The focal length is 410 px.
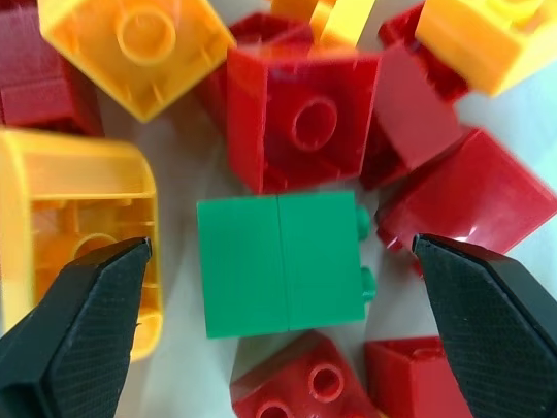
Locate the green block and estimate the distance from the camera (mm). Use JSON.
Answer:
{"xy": [283, 265], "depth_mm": 104}

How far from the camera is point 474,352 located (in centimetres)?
7.9

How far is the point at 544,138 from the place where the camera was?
14.3cm

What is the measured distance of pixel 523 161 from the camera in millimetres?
141

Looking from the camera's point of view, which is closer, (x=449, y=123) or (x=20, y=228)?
(x=20, y=228)

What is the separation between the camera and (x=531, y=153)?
0.464 feet

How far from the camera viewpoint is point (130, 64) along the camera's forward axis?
96mm

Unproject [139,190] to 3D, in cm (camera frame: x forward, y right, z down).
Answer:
(10.5, -3.6, -0.5)

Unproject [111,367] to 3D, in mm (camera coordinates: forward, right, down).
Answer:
(75, -32, 30)

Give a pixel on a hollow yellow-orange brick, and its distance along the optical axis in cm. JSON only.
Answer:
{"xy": [75, 230], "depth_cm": 9.6}

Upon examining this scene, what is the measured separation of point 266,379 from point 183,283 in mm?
38

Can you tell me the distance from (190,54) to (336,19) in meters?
0.042

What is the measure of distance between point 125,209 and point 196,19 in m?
0.051

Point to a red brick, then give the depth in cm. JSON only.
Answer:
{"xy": [300, 127], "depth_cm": 10.7}

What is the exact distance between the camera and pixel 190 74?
104 millimetres

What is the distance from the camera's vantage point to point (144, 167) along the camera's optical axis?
0.108 meters

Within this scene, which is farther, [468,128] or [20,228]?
[468,128]

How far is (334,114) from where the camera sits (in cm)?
10.2

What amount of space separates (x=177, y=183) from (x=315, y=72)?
54 mm
